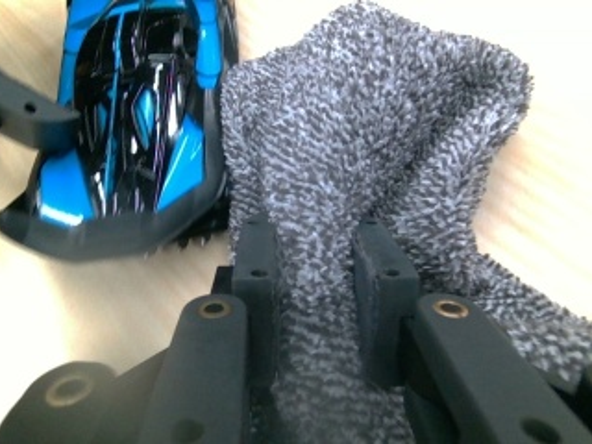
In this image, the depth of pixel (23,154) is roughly 16cm.
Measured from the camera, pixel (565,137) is 14cm away.
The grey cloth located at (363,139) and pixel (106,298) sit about 10cm from each other.
